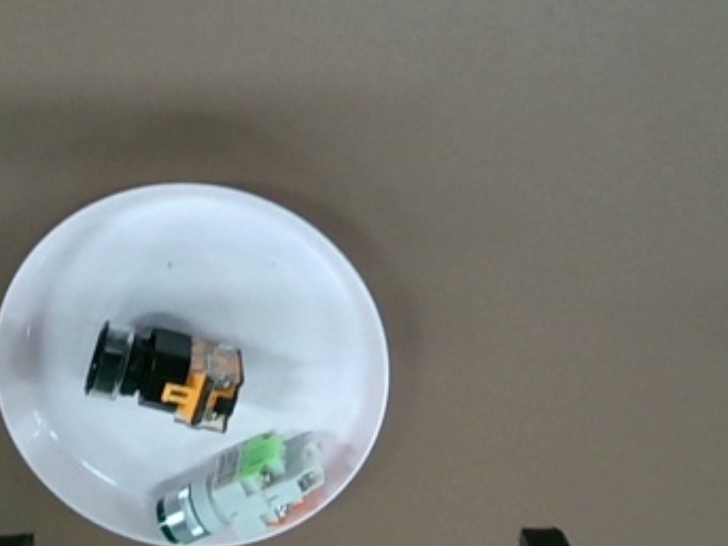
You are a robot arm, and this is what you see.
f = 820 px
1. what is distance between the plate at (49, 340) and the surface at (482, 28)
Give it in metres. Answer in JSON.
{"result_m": 0.248}
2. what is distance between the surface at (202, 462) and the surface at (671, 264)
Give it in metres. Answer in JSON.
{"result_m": 0.249}
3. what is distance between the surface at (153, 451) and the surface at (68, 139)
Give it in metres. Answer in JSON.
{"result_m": 0.159}
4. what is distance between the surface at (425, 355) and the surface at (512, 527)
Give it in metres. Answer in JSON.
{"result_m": 0.109}
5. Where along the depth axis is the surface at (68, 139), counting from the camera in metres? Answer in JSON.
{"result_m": 0.365}
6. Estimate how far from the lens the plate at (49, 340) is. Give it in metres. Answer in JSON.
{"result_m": 0.388}
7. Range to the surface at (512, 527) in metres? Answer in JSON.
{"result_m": 0.436}
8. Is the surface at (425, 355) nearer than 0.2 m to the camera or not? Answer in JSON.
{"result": false}
